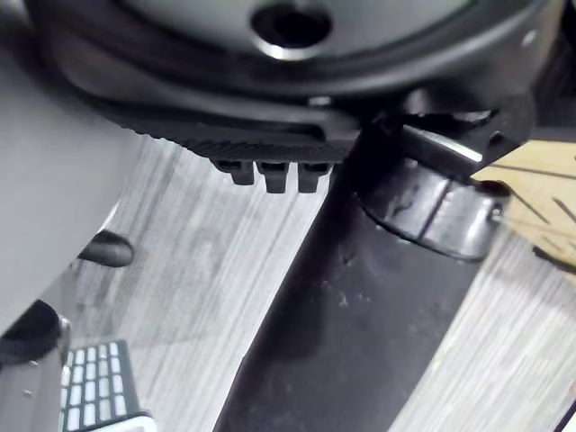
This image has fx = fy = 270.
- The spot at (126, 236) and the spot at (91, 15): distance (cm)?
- 65.6 cm.
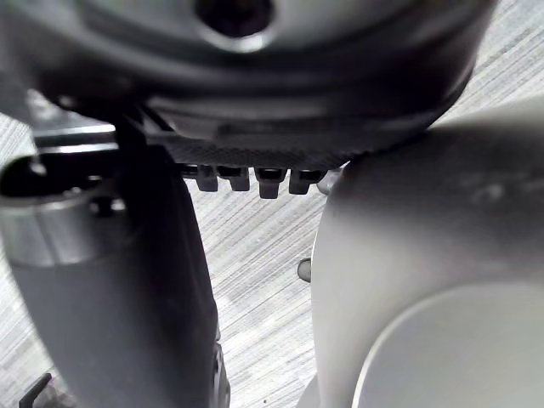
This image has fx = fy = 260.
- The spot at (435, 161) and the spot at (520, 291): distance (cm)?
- 3.3 cm.
